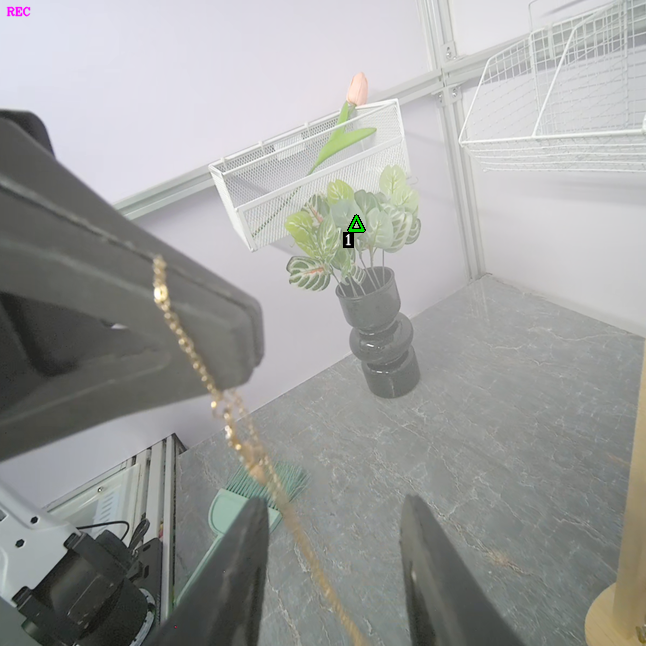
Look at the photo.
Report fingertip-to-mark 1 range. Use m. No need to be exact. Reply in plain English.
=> Estimated at 0.43 metres.
